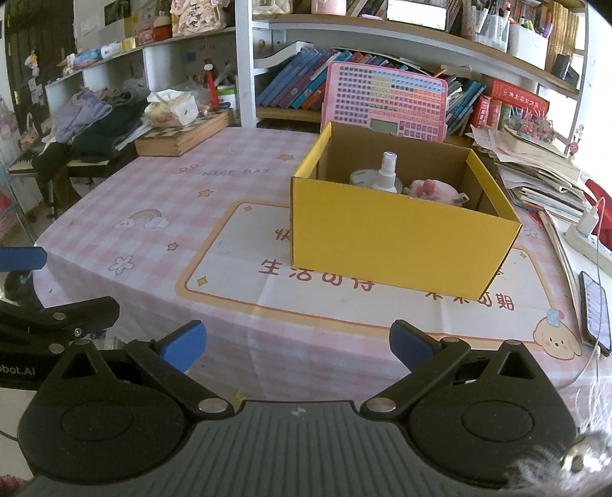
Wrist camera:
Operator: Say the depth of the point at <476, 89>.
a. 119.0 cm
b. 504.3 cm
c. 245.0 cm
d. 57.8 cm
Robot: d.
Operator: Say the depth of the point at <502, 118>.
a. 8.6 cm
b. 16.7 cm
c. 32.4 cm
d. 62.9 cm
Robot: d.
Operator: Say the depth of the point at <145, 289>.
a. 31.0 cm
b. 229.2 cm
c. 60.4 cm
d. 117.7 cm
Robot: a.
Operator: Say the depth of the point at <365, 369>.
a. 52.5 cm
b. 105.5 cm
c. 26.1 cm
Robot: c.
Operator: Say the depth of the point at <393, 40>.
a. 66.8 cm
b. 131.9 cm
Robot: a.
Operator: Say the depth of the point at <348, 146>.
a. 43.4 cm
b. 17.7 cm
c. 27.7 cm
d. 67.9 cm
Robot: a.
